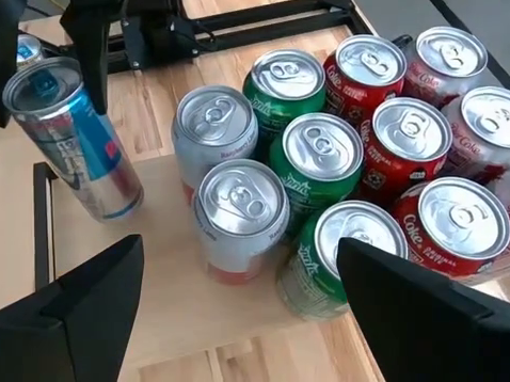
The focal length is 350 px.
Would packing the lid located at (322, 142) away shrink the tally of items right of the gripper in the camera's view?
=> yes
An instruction says 'move ___ from the red Coca-Cola can located at (448, 212) to reach the lid' in the camera's view. Which word would make it wrong, left or right?
=> right
After turning this image 90 degrees to the right, is the red Coca-Cola can located at (448, 212) in the bottom or top half?
=> bottom
